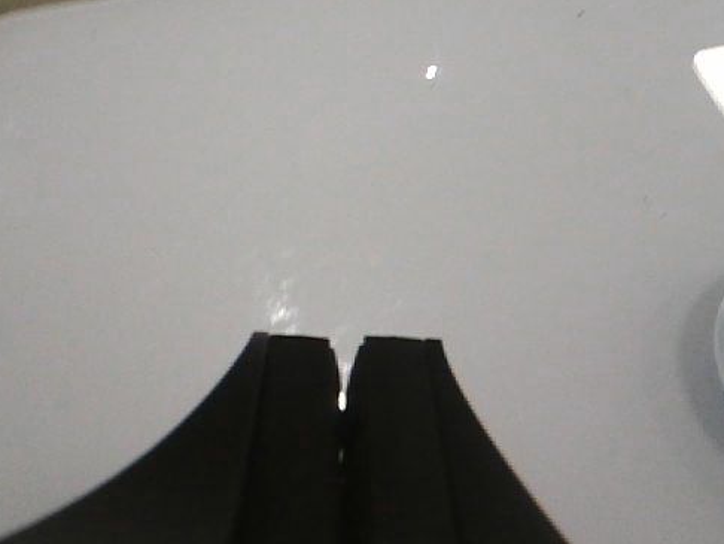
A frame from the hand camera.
[request] What depth would a depth sensor at the camera report for the spot at (140, 133), in m?
[reply] 0.658 m
[request] which one is more distant the spot at (270, 263) or the spot at (495, 523)
[reply] the spot at (270, 263)
[request] Please tell me the depth of the spot at (160, 348) as seen from the camera. I need it in m.
[reply] 0.507 m
[request] Check whether the distance from the camera to the spot at (404, 69) exceeds 1 m. (yes/no)
[reply] no
[request] How much farther into the scene does the spot at (216, 108) lie than the spot at (443, 403), in m?
[reply] 0.568 m
[request] How far would I have to move to get from the spot at (270, 263) to the spot at (140, 133) in a straight line, in m?
[reply] 0.213 m
